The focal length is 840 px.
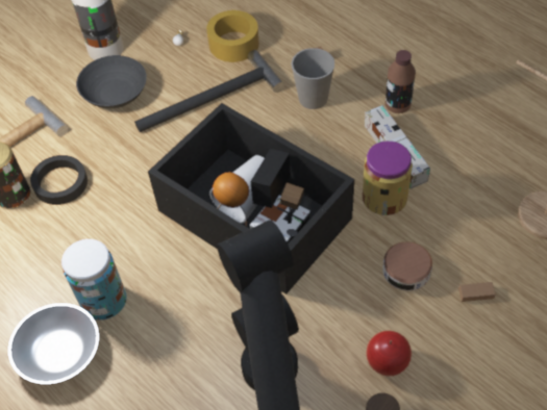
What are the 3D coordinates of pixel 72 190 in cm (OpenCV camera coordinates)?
(-37.1, -2.6, 157.2)

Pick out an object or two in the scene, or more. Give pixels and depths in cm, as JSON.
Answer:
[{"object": "can", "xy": [2, 174], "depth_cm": 150.3}, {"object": "jar", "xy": [387, 178], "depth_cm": 144.6}, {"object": "bowl", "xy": [53, 343], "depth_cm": 141.1}]

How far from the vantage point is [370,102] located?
170.2 centimetres

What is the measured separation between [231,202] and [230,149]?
0.238 metres

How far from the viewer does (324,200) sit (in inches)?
60.39

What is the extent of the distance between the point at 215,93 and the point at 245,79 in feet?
0.229

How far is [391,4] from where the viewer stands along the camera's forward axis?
1.871 metres

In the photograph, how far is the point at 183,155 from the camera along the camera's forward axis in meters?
1.519

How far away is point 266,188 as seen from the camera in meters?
1.431

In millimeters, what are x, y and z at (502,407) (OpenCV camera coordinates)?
(366, 324, 1311)

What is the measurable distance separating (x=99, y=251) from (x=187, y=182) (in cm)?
27.8

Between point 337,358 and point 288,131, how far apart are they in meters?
0.501

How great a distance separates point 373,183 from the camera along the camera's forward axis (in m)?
1.469

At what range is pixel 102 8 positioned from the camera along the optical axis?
169.4 cm

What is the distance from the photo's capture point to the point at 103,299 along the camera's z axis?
1381 millimetres
